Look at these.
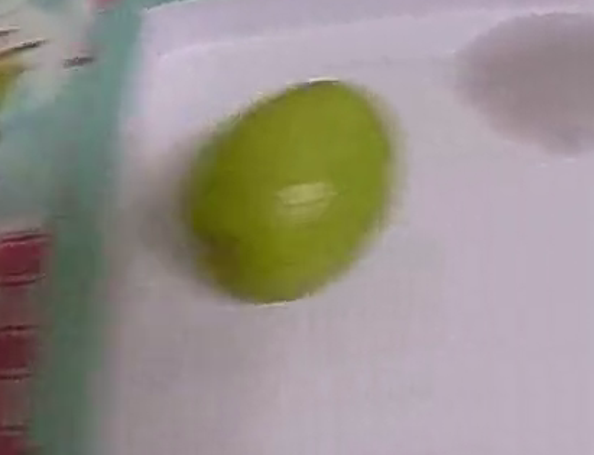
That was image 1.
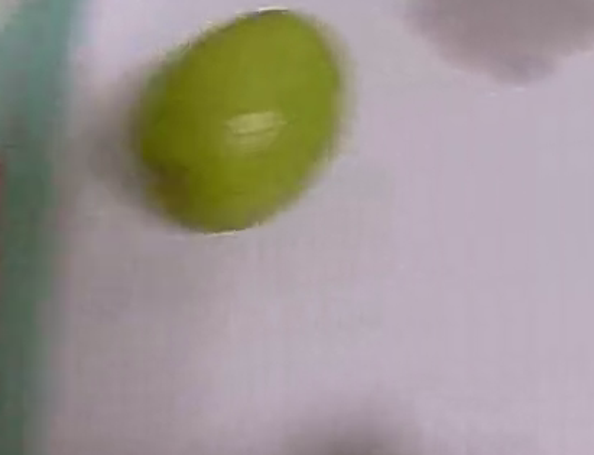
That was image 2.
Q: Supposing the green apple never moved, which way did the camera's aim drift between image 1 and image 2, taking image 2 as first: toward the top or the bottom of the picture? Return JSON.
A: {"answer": "the top"}
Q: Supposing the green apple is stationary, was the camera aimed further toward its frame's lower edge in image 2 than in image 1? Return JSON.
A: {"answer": "yes"}
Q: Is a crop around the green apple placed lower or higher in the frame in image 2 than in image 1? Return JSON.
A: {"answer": "higher"}
